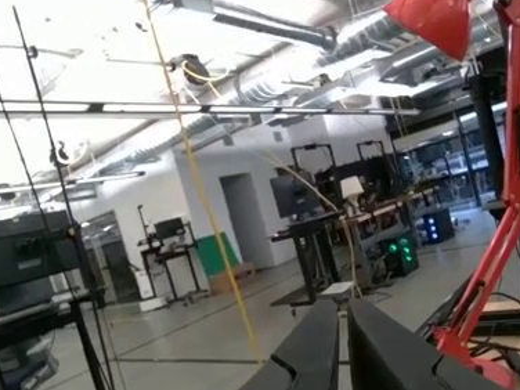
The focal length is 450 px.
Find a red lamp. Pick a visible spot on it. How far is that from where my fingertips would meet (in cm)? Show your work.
Where the fingertips would meet: pixel (336, 314), depth ≈ 11.0 cm
Red lamp: pixel (428, 8), depth ≈ 53.8 cm
Ahead = object depth - fingertip depth = 53.8 - 11.0 = 42.8 cm
Right of the fingertips ≈ 15.0 cm
Down from the fingertips ≈ -29.3 cm
Straight-line distance = √(ahead² + right² + down²) = √(42.8² + 15.0² + (-29.3)²) = 54.0 cm
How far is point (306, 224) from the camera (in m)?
4.728
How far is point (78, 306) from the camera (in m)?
2.699
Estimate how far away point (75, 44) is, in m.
3.774
